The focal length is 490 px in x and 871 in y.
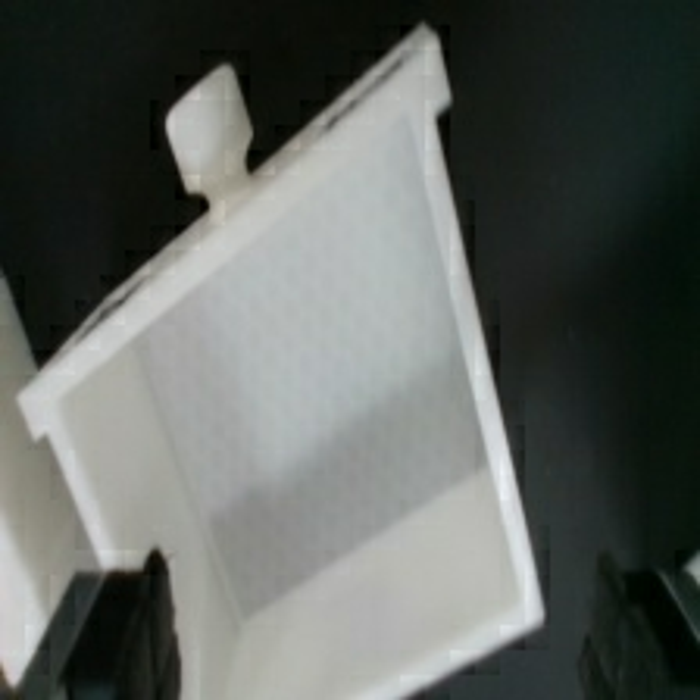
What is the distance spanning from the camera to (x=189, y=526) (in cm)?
16.5

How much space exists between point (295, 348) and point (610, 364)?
0.100 meters

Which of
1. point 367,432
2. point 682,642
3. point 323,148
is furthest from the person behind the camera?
point 367,432

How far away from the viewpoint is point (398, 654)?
13.6 centimetres

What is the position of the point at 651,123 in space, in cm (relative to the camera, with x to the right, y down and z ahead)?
(8.5, -3.6, 14.2)

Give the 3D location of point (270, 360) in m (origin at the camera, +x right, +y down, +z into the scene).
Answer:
(-0.027, 0.003, 0.159)

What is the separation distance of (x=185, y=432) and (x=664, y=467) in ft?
0.519

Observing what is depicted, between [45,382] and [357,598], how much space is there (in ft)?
0.307

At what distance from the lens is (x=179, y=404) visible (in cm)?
16.4

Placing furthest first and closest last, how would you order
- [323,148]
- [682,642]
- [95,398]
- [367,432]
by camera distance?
[367,432] > [95,398] > [323,148] > [682,642]

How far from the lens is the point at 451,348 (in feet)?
0.517

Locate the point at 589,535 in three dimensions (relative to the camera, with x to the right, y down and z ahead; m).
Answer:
(0.080, 0.037, 0.170)

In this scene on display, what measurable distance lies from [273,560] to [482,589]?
7.5cm

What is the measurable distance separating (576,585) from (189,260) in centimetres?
14.3

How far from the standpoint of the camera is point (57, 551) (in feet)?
0.528

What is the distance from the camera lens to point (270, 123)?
148 millimetres

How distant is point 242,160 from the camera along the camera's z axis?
124 mm

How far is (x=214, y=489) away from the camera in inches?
6.70

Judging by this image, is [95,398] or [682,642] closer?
[682,642]

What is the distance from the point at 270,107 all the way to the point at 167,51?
1.23 inches

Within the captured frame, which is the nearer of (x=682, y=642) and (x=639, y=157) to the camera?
(x=682, y=642)

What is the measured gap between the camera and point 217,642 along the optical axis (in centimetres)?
16.7
